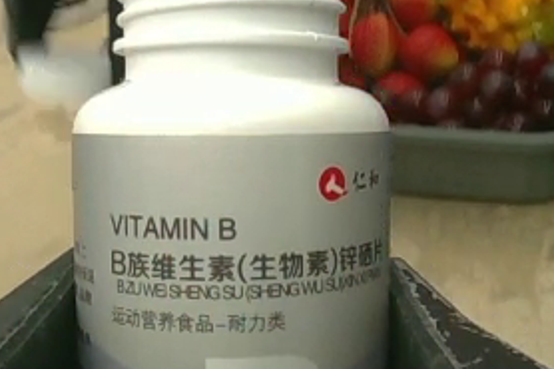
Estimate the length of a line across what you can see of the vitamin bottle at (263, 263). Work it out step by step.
Real span ≈ 4.6 cm
Opposite edges: (76, 263), (387, 263)
Span in pixels = 387 − 76 = 311 px
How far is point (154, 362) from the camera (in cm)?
10.3
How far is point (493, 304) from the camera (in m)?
0.41
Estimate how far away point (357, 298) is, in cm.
11.0
